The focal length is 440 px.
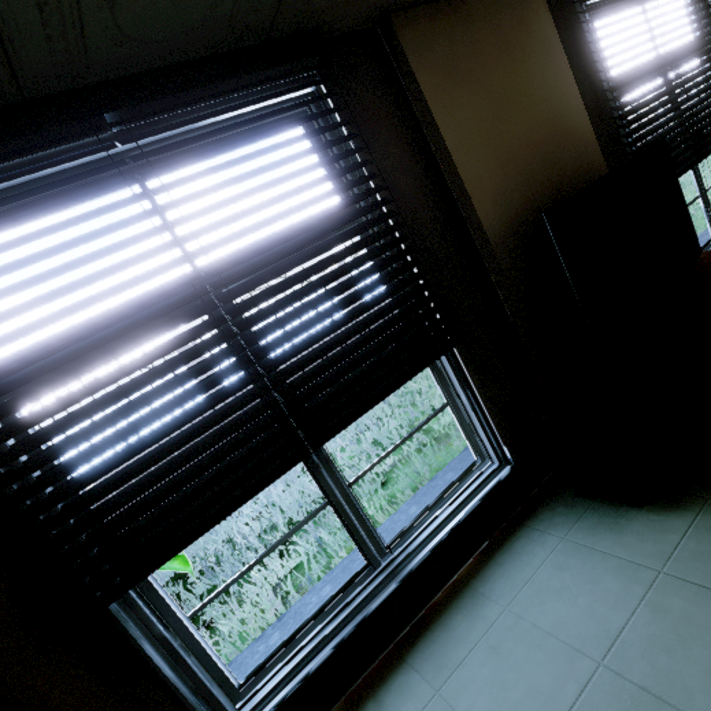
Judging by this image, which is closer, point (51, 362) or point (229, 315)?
point (51, 362)

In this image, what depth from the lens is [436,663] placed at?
6.43ft

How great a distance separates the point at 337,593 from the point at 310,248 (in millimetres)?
1704

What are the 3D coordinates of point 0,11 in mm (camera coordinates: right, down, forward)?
(-960, -929, 1311)

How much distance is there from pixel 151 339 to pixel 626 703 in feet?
7.23

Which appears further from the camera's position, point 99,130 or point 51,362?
point 99,130

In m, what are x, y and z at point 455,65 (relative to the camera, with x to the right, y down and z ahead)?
(0.57, -1.62, 2.53)

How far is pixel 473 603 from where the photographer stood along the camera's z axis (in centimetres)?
216

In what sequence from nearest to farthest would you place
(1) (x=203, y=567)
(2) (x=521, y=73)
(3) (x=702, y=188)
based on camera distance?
1. (2) (x=521, y=73)
2. (3) (x=702, y=188)
3. (1) (x=203, y=567)

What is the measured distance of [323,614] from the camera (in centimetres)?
208

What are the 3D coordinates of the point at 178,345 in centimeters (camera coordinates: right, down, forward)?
(-71, -3, 182)

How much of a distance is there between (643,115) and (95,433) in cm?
425

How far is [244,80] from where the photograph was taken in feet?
6.74

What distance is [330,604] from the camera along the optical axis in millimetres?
2103

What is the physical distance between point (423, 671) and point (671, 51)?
492 cm

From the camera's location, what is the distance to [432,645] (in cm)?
206

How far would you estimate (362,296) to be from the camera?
7.22 feet

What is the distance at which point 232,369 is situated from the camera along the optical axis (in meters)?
1.92

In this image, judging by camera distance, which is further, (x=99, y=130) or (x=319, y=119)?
(x=319, y=119)

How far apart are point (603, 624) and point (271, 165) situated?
246cm

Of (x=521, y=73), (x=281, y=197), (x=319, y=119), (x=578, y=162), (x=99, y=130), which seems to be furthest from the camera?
(x=578, y=162)

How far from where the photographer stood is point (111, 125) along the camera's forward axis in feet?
5.87

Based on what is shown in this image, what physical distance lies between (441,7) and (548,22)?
903mm
